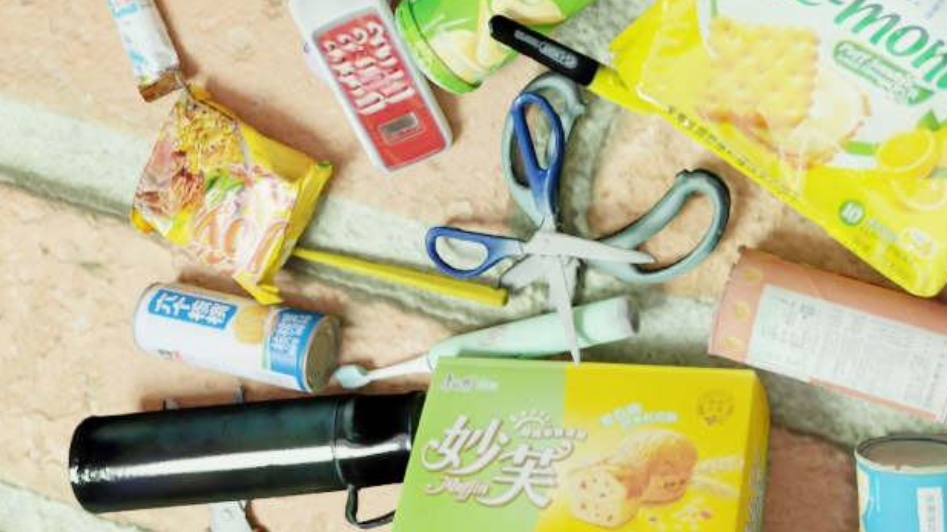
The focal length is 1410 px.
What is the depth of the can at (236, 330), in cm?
95.5
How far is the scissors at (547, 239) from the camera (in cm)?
87.1
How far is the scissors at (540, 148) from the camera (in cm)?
87.6
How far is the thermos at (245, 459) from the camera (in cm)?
94.0
